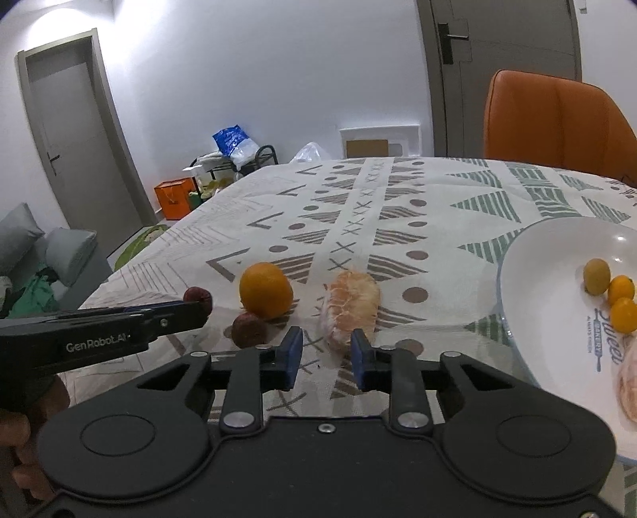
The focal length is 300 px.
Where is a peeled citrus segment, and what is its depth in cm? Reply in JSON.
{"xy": [349, 311], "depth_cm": 18.2}
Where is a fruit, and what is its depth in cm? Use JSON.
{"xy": [198, 297], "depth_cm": 19.9}
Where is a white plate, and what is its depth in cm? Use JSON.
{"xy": [533, 286], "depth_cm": 16.2}
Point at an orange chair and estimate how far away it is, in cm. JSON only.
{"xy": [557, 119], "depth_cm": 48.2}
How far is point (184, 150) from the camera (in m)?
2.046
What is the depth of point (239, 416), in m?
0.057
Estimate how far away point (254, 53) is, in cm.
144.6
